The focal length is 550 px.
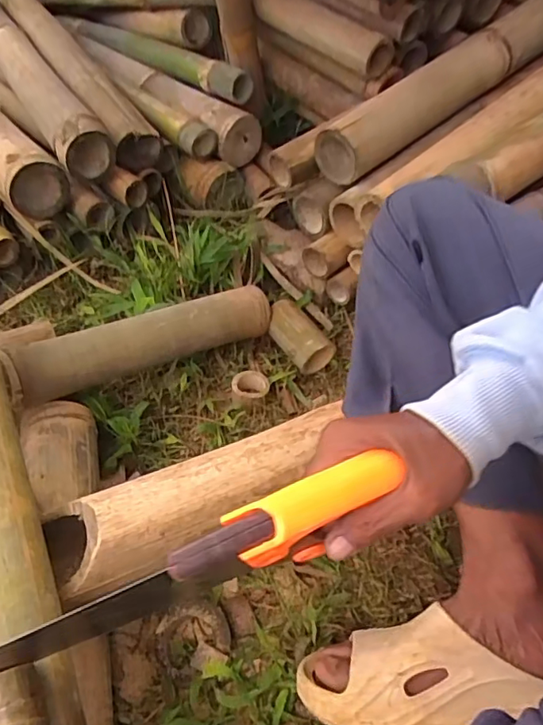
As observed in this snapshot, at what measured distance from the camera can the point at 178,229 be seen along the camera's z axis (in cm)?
91.5

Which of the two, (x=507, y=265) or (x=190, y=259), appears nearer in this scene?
(x=507, y=265)

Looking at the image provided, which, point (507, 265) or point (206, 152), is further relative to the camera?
point (206, 152)

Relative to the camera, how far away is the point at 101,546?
44.2 centimetres

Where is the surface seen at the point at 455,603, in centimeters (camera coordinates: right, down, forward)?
(15.3, 20.8, 47.5)

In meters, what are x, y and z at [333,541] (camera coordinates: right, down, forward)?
(0.035, 0.110, 0.329)

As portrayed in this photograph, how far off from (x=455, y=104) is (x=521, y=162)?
16.1 cm

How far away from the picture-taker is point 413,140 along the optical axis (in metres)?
0.772

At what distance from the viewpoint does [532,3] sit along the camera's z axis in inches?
32.29

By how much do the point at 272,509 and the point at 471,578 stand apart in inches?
9.85

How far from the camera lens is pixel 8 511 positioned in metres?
0.421

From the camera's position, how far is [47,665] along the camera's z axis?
1.209 feet

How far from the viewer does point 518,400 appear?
34.4 cm

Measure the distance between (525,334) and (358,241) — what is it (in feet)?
1.404

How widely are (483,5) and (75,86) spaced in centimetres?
65.2

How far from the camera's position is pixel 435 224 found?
524mm

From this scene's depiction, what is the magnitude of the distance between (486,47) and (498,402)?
0.635 metres

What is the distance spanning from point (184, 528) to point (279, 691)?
0.191 meters

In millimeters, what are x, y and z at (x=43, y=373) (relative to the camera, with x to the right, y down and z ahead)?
(-263, 15, 603)

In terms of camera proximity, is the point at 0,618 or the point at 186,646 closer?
the point at 0,618

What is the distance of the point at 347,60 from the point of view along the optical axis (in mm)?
866

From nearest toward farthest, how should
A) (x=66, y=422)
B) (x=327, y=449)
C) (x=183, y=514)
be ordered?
1. (x=327, y=449)
2. (x=183, y=514)
3. (x=66, y=422)

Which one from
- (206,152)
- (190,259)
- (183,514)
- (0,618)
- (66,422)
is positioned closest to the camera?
(0,618)
